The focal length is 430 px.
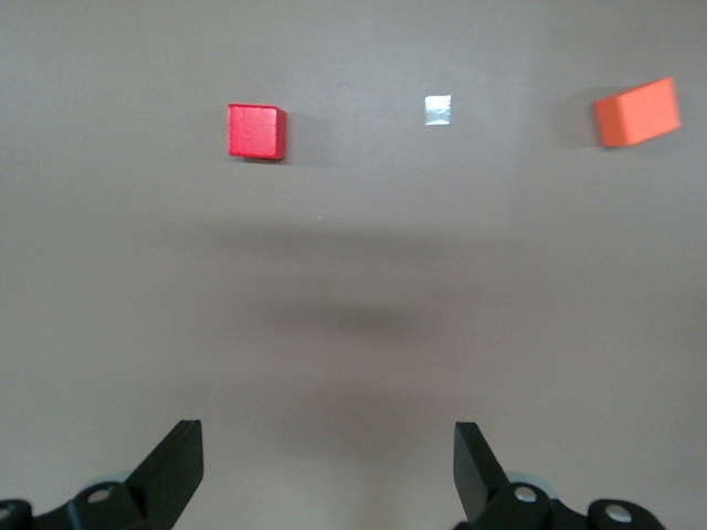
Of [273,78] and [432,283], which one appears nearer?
[273,78]

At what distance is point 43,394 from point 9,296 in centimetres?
13.7

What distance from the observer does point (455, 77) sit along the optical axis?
443 millimetres

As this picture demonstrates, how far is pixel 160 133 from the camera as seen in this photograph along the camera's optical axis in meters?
0.465

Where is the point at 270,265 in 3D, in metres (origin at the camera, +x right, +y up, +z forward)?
(-0.102, 0.005, 0.504)

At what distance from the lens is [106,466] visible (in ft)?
1.921

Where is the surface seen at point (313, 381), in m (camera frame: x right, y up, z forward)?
(-0.055, -0.141, 0.542)

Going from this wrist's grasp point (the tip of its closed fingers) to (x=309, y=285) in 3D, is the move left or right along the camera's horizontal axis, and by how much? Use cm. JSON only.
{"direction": "left", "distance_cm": 4.6}

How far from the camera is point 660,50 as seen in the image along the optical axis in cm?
43.3

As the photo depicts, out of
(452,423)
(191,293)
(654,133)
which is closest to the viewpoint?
(654,133)

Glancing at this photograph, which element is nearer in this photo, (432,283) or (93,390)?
(432,283)

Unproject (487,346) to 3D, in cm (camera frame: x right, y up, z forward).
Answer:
(16.1, -9.4, 52.5)

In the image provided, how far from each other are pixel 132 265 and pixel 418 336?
0.353 meters

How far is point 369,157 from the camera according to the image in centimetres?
46.8

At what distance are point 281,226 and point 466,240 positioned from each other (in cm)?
21.3

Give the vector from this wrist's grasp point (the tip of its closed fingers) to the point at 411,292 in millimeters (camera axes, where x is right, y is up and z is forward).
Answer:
(75, 36, 345)

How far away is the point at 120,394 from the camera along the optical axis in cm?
55.4

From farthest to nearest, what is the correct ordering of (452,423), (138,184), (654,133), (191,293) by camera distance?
(452,423), (191,293), (138,184), (654,133)

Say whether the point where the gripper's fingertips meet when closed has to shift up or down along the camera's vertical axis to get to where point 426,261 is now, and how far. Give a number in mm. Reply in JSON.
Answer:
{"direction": "up", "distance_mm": 72}

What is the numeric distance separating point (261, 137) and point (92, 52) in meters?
0.205

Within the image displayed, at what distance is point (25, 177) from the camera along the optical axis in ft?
1.576

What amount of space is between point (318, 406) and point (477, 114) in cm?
39.7

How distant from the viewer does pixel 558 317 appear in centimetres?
51.4

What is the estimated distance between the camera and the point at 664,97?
40.6cm

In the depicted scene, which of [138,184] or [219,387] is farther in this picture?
[219,387]

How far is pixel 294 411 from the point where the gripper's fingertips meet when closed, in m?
0.413

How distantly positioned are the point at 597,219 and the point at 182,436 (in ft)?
1.609
